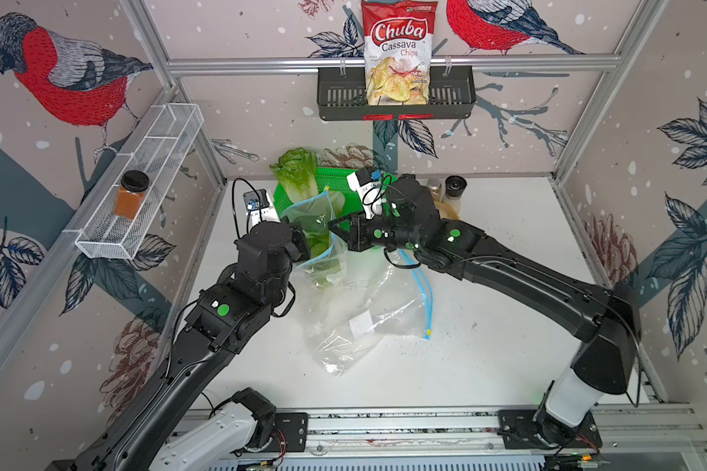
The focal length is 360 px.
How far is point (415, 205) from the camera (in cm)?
52.7
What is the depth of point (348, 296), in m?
0.947
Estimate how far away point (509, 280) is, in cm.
49.3
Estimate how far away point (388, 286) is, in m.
0.922
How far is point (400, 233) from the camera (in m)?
0.598
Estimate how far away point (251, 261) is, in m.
0.466
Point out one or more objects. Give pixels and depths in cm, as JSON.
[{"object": "black cap pepper grinder", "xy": [456, 184], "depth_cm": 105.4}]
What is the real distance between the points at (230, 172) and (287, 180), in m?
0.328
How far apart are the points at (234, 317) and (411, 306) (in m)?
0.482
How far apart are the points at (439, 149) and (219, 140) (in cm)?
73.7
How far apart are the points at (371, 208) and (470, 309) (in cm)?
47.9
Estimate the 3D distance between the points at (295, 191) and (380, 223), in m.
0.513
